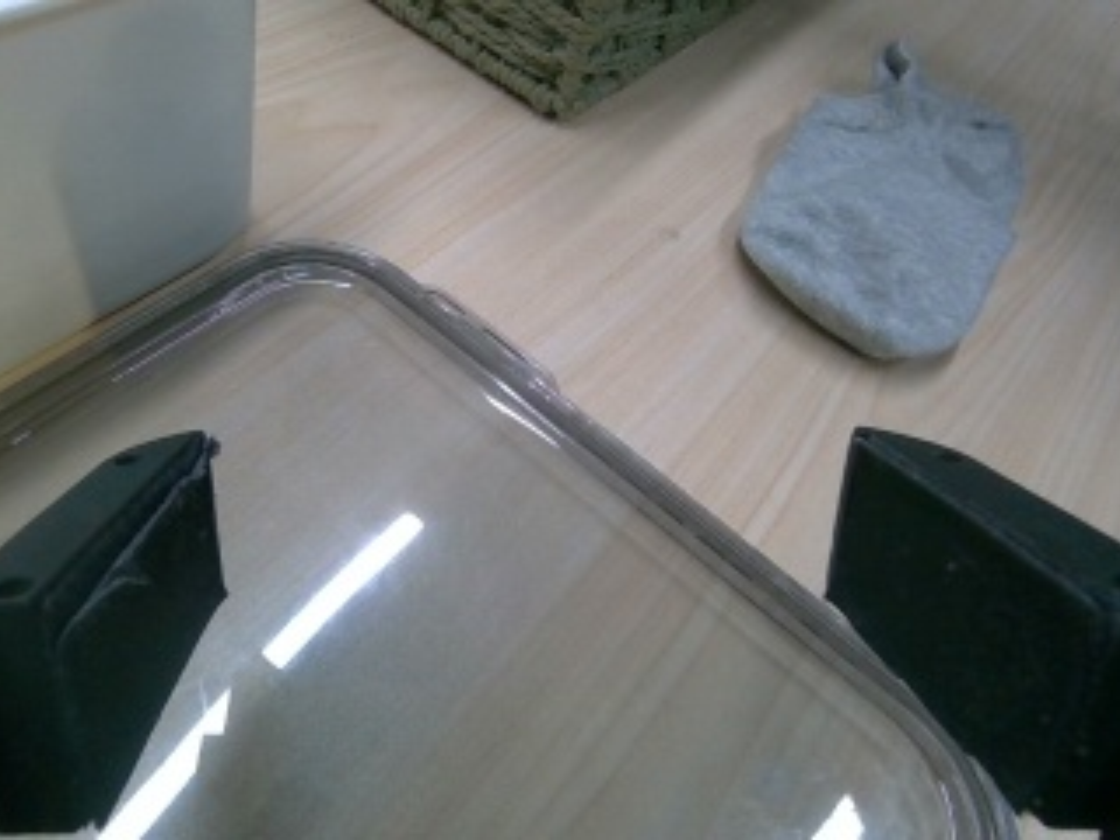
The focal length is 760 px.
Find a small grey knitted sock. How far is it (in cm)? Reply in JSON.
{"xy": [876, 236], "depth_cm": 22.7}
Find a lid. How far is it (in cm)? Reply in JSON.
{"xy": [509, 656], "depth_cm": 14.5}
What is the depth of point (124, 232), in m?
0.15
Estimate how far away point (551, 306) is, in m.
0.20
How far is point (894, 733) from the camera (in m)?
0.15
